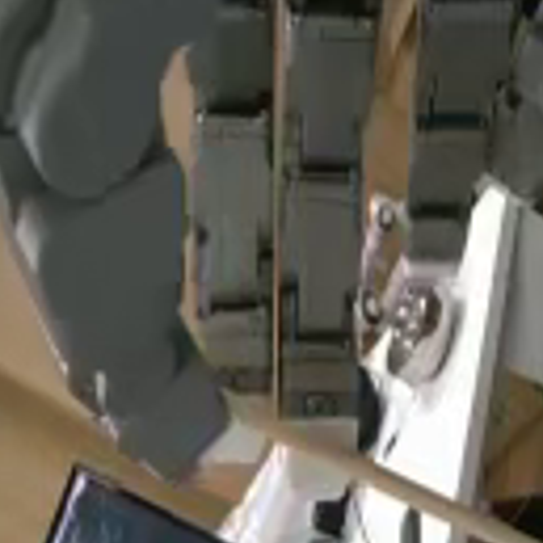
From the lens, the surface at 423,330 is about 26.7 in away.
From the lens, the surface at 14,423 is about 95.2 in away.
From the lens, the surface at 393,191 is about 127.1 in away.
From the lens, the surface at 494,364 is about 22.8 in away.
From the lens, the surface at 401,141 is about 131.2 in away.
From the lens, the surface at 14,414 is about 95.6 in away.
